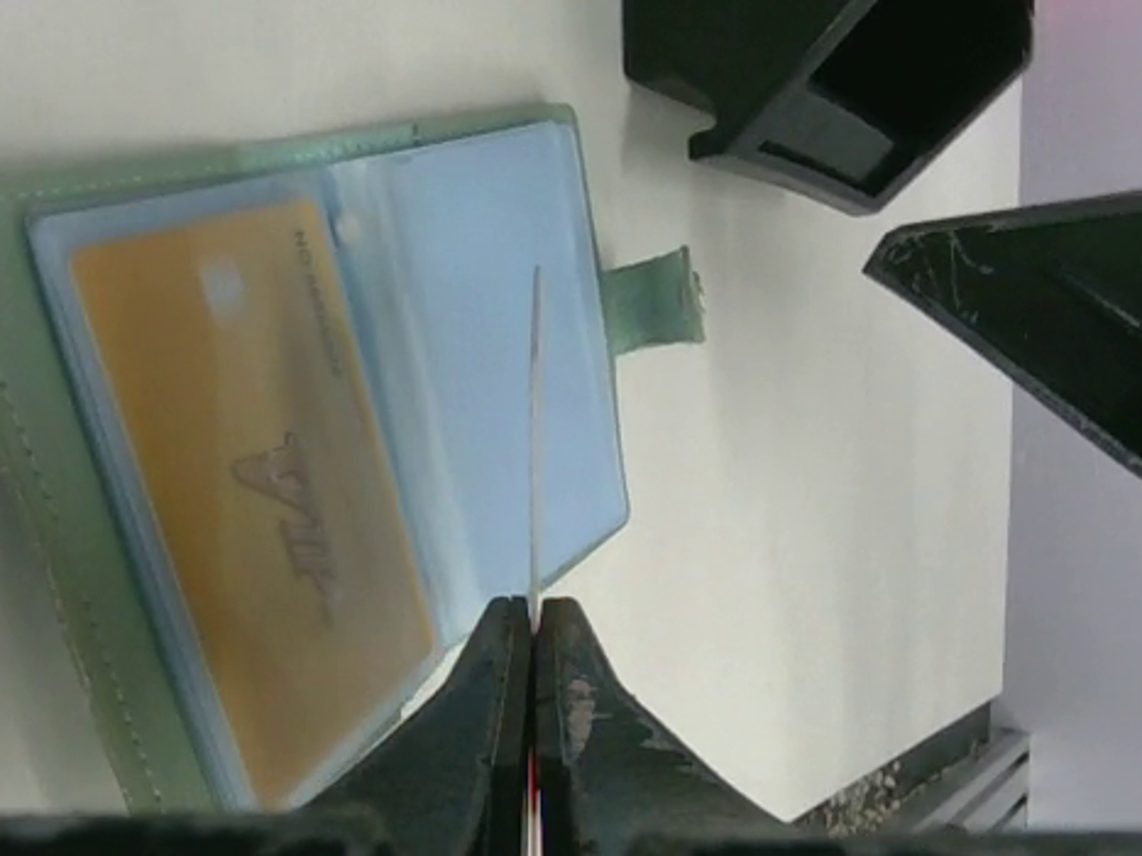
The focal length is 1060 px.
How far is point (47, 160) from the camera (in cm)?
14.8
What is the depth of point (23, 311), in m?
0.129
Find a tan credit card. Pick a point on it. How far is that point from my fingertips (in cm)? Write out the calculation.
Where the fingertips would meet: at (536, 622), depth ≈ 14.9 cm
Tan credit card: at (211, 297), depth ≈ 15.4 cm
Ahead = object depth - fingertip depth = 15.4 - 14.9 = 0.5 cm
Right of the fingertips ≈ -4.7 cm
Down from the fingertips ≈ -4.7 cm
Distance = √(ahead² + right² + down²) = √(0.5² + (-4.7)² + (-4.7)²) = 6.7 cm
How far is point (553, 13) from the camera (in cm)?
24.7
